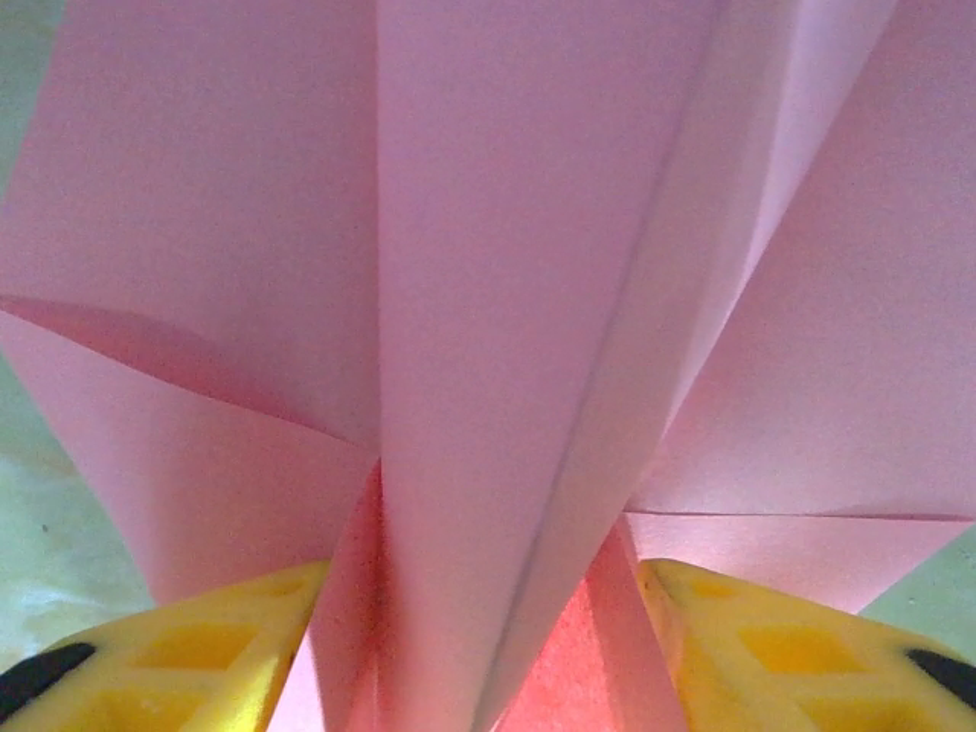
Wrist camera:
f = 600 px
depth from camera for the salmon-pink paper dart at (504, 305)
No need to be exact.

The camera depth at the salmon-pink paper dart at (504, 305) is 84 mm.

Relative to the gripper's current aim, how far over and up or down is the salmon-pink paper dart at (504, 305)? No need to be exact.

Lining the jaws up with the salmon-pink paper dart at (504, 305) requires a translation of 1 mm right and 39 mm up.

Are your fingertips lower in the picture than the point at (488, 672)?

No.

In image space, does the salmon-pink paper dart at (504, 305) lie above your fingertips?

Yes.

